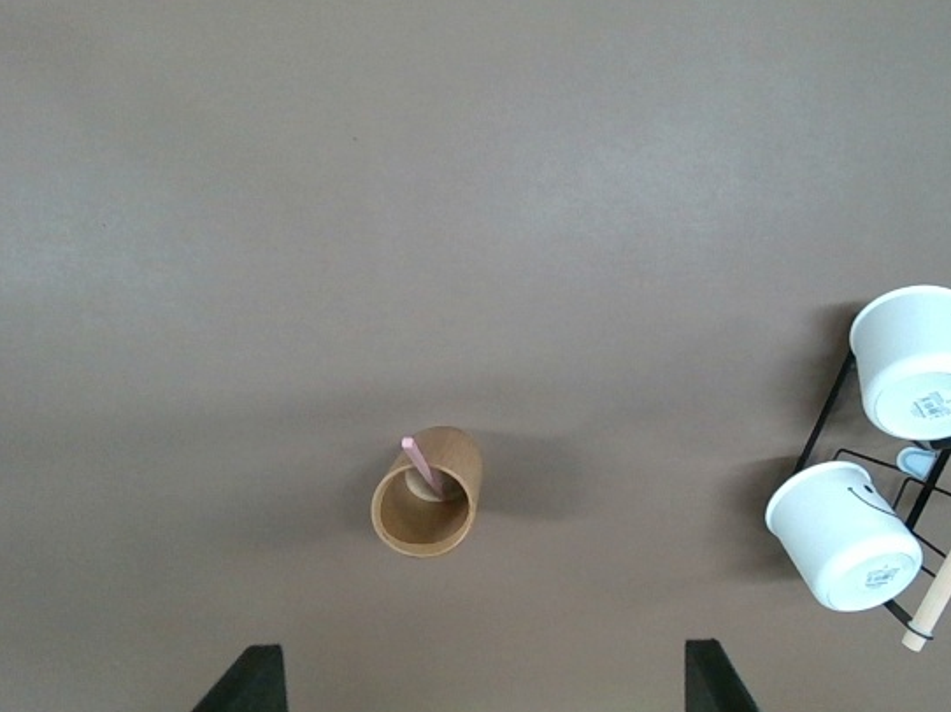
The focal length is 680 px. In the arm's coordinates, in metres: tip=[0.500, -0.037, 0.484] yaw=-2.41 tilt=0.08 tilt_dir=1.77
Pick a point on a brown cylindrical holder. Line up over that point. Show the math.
Brown cylindrical holder: pixel (418, 523)
Where the gripper would land: (537, 374)
Offset right in the image ≈ -0.105 m
Offset up in the image ≈ -0.120 m
Image right, in the arm's axes = (cos(yaw), sin(yaw)) = (cos(-2.41), sin(-2.41)) = (-0.744, -0.668)
Image up, in the arm's axes = (-sin(yaw), cos(yaw)) = (0.668, -0.744)
Move = offset right × image right + offset up × image up = -0.105 × (-0.744, -0.668) + (-0.120) × (0.668, -0.744) = (-0.002, 0.159) m
Target = tip + move = (0.500, -0.037) + (-0.002, 0.159) = (0.498, 0.122) m
Distance to move = √((-0.002)² + 0.159²) = 0.159 m
Lined up already (within 0.02 m)? 0.159 ≥ 0.02, so no
